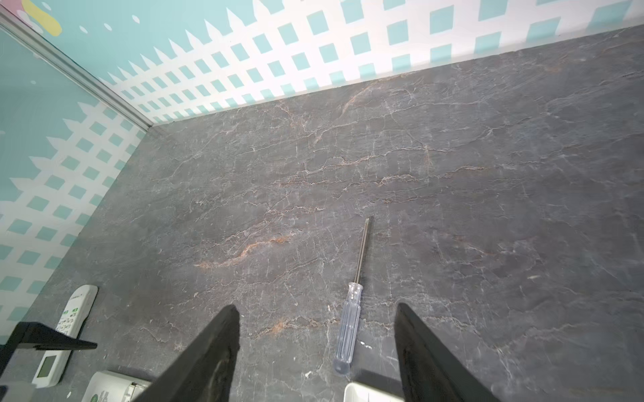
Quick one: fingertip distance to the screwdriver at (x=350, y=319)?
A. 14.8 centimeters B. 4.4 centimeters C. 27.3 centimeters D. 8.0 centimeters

A. 14.8 centimeters

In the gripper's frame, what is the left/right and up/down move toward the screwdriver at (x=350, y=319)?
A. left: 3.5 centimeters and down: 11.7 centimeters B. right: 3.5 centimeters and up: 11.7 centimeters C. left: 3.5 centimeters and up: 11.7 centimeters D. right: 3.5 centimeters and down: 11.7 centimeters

D. right: 3.5 centimeters and down: 11.7 centimeters

